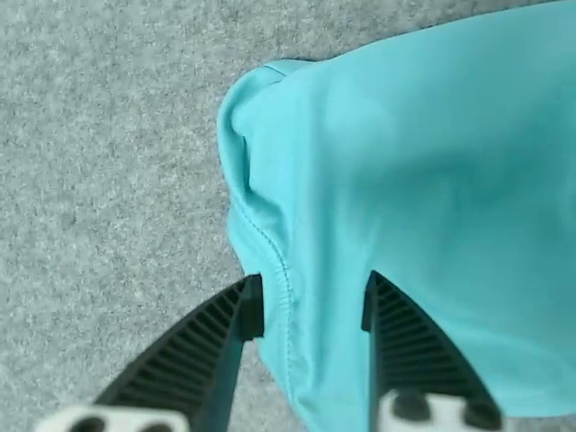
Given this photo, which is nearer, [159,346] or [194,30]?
[159,346]

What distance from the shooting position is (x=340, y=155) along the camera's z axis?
0.500 feet

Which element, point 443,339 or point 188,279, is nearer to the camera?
point 443,339

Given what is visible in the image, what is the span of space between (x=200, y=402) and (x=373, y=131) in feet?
0.355

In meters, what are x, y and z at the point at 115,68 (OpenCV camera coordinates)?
(-0.078, -0.068, 0.195)

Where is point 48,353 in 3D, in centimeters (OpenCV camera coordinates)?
(-12.4, 7.5, 22.0)

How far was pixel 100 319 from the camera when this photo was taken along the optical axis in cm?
21.2

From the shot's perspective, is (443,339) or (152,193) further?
(152,193)

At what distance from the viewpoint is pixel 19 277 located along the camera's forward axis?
0.219 meters

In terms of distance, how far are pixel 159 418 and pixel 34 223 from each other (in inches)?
7.05

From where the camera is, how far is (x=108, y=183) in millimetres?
203

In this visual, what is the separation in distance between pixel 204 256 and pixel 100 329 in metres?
0.070

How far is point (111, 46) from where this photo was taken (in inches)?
7.63

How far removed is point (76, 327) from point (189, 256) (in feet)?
0.244

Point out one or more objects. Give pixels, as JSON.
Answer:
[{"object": "teal shirt", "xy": [423, 180]}]

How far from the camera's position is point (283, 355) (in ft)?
0.571

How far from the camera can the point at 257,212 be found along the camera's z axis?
0.166m

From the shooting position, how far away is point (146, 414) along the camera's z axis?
0.073 m
